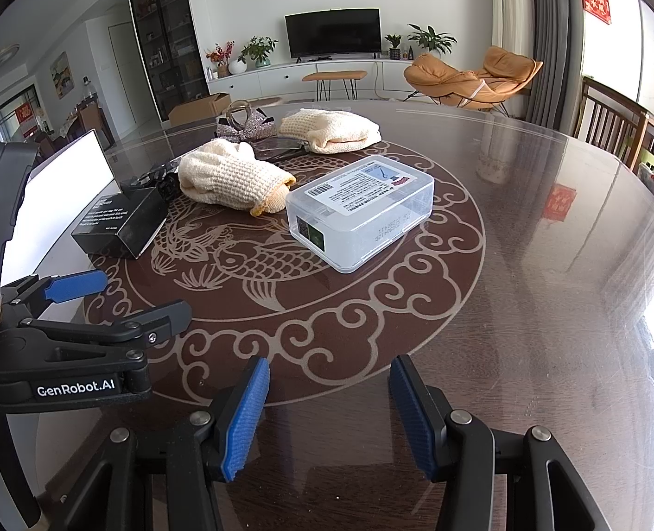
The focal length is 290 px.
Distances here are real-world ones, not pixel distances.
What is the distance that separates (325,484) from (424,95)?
238.0 cm

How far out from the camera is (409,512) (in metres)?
0.080

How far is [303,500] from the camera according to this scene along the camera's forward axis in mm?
88

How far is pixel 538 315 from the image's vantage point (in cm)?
13.8

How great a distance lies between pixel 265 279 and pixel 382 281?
7.2 cm

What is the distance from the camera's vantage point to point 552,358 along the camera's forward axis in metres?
0.117

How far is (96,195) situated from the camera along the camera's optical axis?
35.3 centimetres

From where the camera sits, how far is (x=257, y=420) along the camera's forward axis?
0.308 ft

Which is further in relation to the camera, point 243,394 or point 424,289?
point 424,289

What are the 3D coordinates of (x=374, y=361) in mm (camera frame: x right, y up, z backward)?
(23, -46, -133)

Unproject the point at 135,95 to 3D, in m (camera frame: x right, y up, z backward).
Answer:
(-2.753, 2.576, -2.933)

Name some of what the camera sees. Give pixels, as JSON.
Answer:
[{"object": "clear plastic box", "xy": [359, 213]}]

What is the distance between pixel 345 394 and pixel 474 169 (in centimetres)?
26.1

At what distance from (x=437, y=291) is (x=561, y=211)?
192 mm

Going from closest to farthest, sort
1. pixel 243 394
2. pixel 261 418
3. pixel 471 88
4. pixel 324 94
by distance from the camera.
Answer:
pixel 243 394 < pixel 261 418 < pixel 471 88 < pixel 324 94

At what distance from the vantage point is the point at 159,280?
188mm

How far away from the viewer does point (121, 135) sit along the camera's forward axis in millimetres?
3046

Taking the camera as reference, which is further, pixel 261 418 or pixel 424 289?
pixel 424 289
